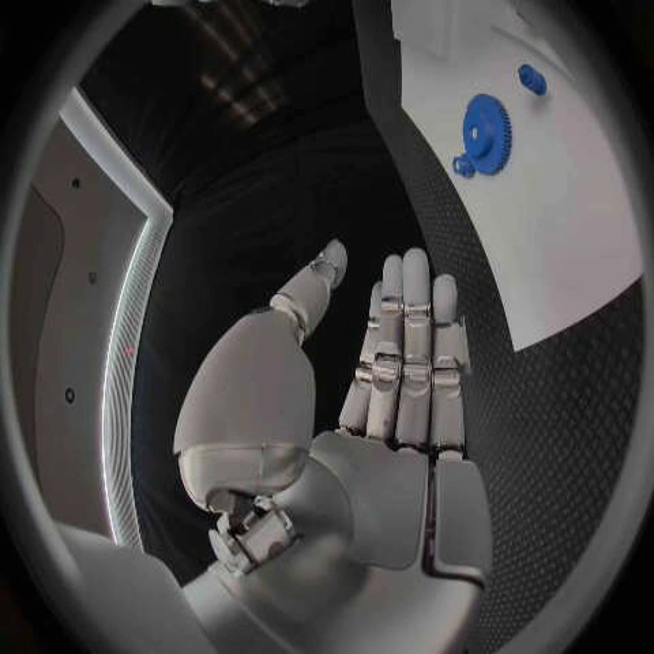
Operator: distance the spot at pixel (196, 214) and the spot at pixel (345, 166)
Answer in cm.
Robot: 110.1
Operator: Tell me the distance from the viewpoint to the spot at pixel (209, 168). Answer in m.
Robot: 1.018
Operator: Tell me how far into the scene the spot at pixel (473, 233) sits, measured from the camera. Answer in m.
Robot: 0.159
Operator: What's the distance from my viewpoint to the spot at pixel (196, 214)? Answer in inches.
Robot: 42.9
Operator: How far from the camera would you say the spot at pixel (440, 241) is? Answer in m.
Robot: 0.239
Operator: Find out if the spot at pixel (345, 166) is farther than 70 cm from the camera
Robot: Yes.
